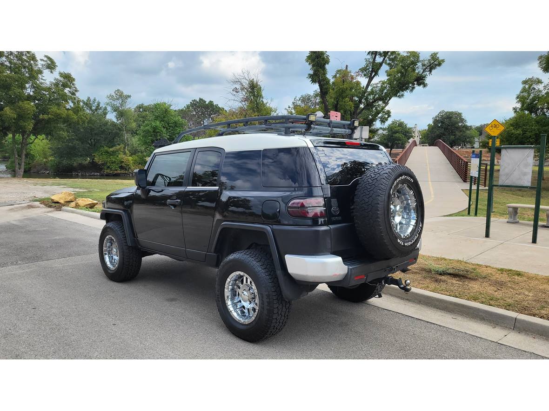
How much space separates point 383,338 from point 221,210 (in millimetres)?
2106

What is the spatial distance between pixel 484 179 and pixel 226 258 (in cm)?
2308

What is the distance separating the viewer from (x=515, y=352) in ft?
12.0

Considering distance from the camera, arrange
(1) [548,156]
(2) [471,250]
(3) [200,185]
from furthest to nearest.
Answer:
1. (1) [548,156]
2. (2) [471,250]
3. (3) [200,185]

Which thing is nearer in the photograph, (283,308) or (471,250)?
(283,308)

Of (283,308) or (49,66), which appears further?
(49,66)

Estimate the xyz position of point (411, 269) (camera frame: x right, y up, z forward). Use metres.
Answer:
(2.09, -0.97, 5.96)

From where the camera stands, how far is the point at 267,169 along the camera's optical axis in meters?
3.79

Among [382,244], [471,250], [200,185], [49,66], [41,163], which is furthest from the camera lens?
[41,163]

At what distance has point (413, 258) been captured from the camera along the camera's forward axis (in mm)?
4141

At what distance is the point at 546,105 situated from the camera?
23.1 meters

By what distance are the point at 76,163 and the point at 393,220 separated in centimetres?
6326

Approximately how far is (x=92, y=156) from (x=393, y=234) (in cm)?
6391

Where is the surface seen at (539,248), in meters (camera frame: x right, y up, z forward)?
(5.08, -0.83, 7.46)

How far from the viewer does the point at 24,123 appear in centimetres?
3234

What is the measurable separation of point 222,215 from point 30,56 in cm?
3741

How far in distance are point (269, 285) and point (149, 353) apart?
1230mm

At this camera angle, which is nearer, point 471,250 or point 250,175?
point 250,175

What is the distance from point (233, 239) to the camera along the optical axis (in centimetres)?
418

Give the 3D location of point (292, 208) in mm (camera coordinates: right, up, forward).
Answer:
(160, -25, 3471)

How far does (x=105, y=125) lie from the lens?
6009cm

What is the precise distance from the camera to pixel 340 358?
138 inches

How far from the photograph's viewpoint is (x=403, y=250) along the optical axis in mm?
3660
